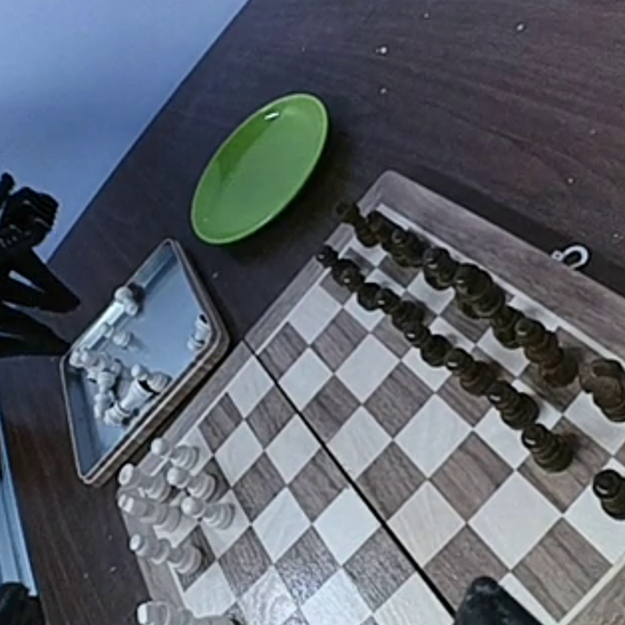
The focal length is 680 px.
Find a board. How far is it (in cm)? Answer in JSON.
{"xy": [438, 482], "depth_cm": 27.7}
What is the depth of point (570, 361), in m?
0.256
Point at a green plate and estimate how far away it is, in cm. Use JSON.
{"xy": [257, 172], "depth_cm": 57.8}
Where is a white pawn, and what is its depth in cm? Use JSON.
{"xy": [200, 486], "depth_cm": 38.1}
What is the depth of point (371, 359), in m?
0.346
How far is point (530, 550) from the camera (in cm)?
22.8
